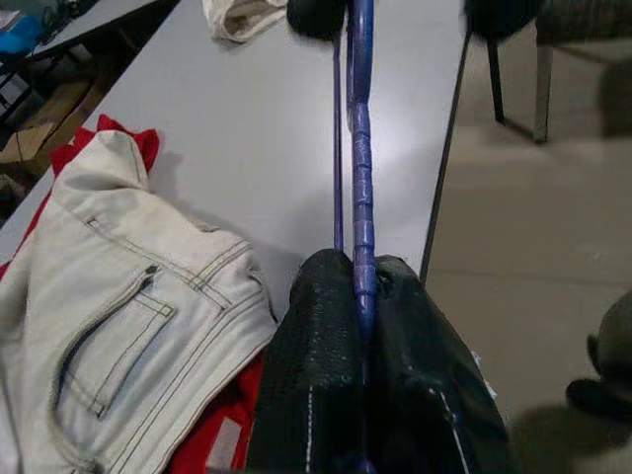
Check whether the distance from the camera to the blue bar near (362,149) is below 200 mm. Yes or no?
yes
Along the optical axis, what's the offset from the surface at (68,458) to the surface at (405,180) (mm)? Reply in plain English.
About 104 mm.
What depth does the camera see the surface at (245,318) at (mm)? Reply in plain English.
Maybe 278 mm.
In this picture, how far from the camera is the surface at (380,331) (mm)? Reply in plain English.
It's roughly 67 mm from the lens.
Compute the depth of the surface at (249,176) in camera coordinates. Measure in mm. Reply in plain English.
The camera is 443 mm from the surface at (249,176).
how far away is the blue bar near (362,149) from the surface at (380,331)
Measure in mm. Reply in plain English.
45 mm
